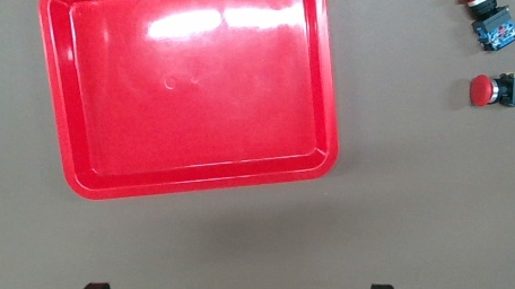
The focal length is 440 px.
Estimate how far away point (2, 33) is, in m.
0.532
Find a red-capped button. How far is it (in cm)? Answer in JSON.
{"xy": [485, 89], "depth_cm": 51.8}
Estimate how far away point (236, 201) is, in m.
0.560
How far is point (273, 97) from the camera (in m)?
0.543
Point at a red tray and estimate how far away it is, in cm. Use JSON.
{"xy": [191, 78], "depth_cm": 53.9}
